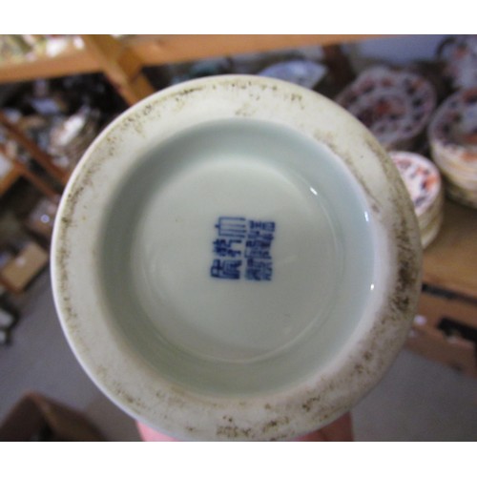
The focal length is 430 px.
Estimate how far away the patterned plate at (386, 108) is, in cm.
31.8
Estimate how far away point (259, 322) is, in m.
0.15
